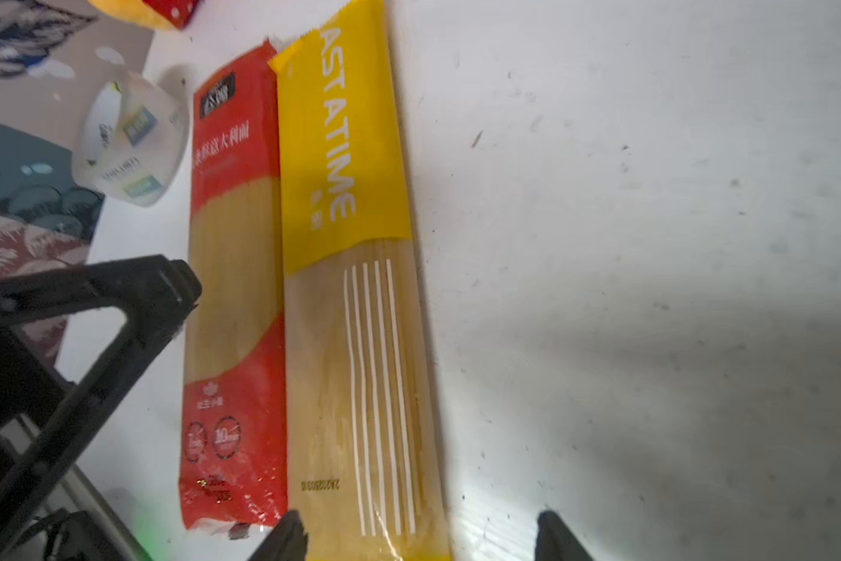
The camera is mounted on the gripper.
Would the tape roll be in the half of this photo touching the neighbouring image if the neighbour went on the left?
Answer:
yes
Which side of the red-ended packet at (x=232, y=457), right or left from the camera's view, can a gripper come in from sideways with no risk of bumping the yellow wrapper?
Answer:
left
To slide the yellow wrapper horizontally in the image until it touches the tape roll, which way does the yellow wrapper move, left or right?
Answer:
left
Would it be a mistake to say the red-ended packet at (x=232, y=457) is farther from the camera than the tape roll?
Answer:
yes
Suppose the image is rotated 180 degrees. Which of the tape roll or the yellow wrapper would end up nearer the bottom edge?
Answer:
the tape roll
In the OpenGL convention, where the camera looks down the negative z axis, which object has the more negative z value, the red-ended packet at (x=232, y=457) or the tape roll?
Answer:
the tape roll
